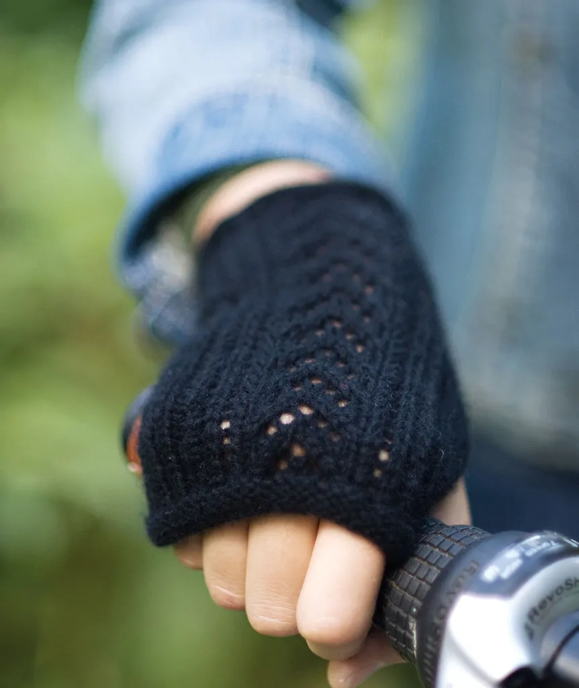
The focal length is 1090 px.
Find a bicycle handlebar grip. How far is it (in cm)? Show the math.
Pixel: (418, 586)
Edge pixels: (393, 647), (447, 525)
Apparent size = sqrt((447 - 393)**2 + (647 - 525)**2) = 133 px
Real size ~ 3.4 cm
Distance from the camera = focal length * real size / apparent size = 1090 * 3.4 / 133 = 27.9 cm
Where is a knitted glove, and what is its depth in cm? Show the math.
Pixel: (306, 377)
Edge pixels: (267, 512), (358, 188)
Apparent size = sqrt((358 - 267)**2 + (512 - 188)**2) = 337 px
Real size ~ 9.4 cm
Distance from the camera = focal length * real size / apparent size = 1090 * 9.4 / 337 = 30.4 cm
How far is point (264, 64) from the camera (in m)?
0.432
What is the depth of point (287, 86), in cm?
42.7
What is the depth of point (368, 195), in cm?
37.5
